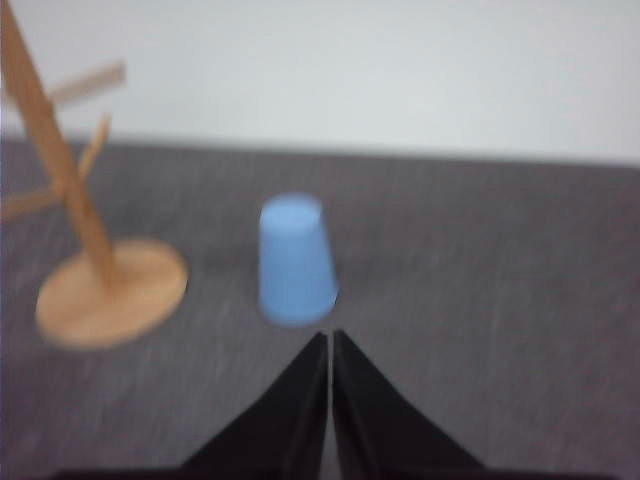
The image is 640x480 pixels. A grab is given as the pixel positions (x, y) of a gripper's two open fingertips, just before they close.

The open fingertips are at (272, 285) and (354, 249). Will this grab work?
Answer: No

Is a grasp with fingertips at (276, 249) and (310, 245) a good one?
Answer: No

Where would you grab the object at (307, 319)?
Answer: [[249, 251], [337, 244]]

